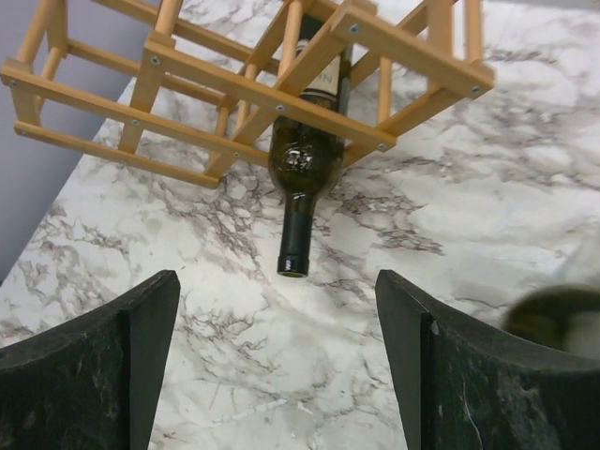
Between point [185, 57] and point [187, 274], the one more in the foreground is point [185, 57].
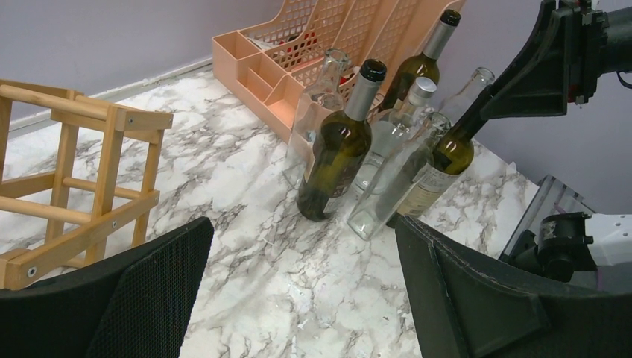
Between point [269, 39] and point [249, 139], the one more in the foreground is point [249, 139].
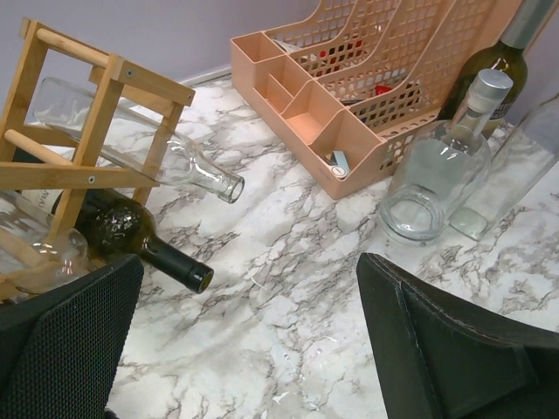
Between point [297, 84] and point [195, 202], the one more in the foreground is point [195, 202].
